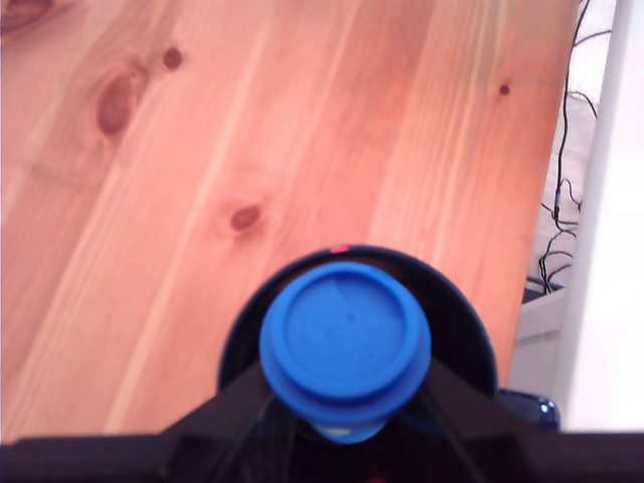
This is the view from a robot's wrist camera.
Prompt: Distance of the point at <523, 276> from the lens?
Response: Somewhere near 24 cm.

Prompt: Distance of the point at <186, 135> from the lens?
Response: Somewhere near 25 cm.

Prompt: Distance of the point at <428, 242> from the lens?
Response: Somewhere near 24 cm.

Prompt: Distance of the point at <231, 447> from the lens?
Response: Somewhere near 7 cm.

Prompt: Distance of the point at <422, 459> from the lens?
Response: Somewhere near 9 cm.

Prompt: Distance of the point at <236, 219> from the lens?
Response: Somewhere near 24 cm.

